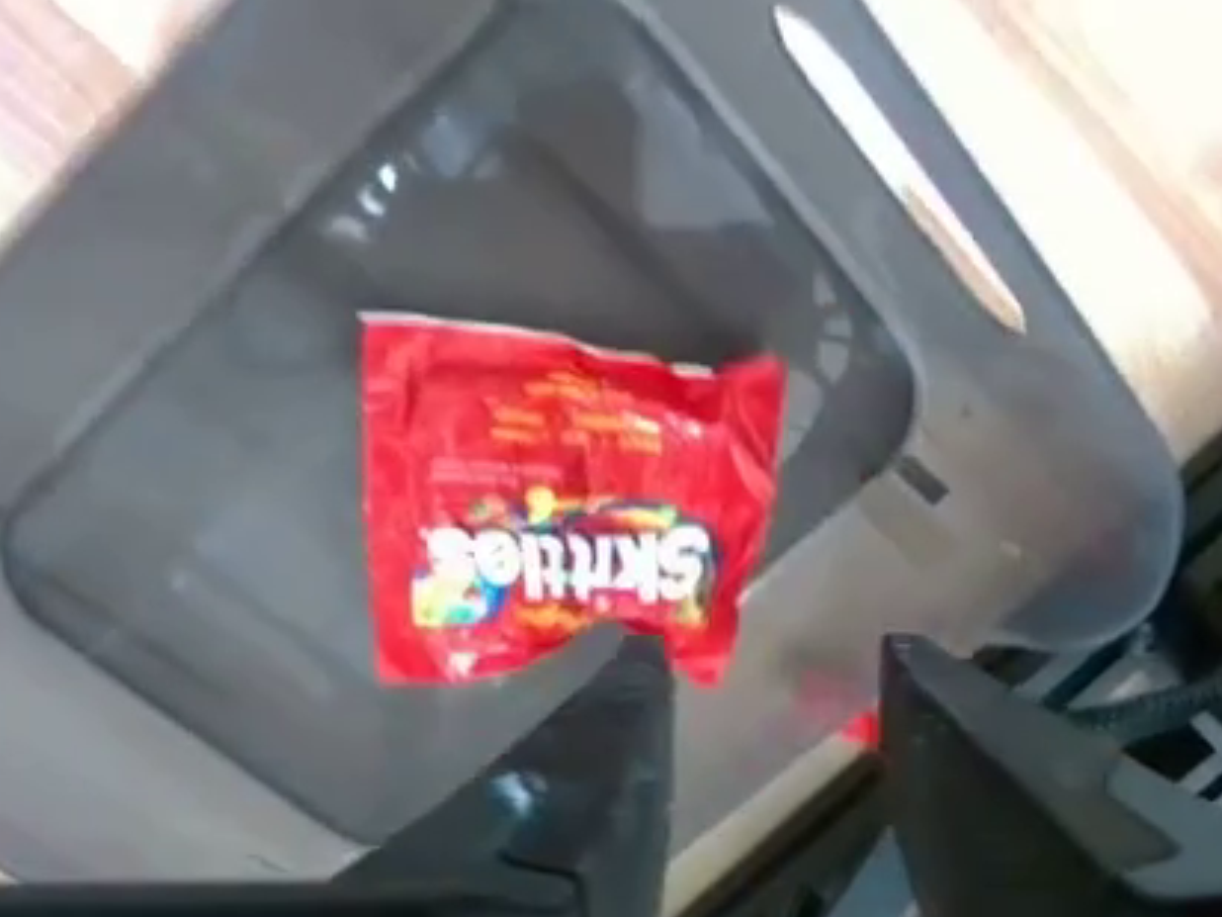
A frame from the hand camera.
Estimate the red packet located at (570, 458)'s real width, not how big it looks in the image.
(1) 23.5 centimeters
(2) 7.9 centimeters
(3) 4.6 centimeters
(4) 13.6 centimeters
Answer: 2
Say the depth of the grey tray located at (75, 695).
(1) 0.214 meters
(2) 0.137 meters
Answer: 1
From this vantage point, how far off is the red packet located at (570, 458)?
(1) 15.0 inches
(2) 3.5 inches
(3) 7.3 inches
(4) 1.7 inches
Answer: 3
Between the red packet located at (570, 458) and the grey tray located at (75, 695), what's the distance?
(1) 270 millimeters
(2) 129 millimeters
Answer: 2
